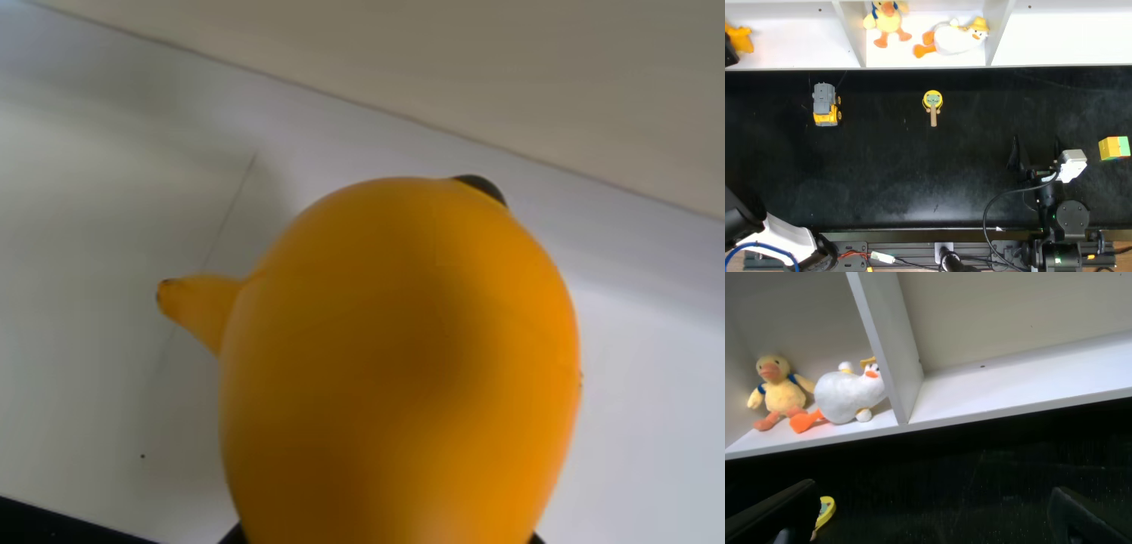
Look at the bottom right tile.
Input: How far would the fingers have to move in a straight line to touch the yellow toy at <826, 511>? I need it in cm. Tell me briefly.
Output: The yellow toy at <826, 511> sits 28.5 centimeters from the gripper's fingertips.
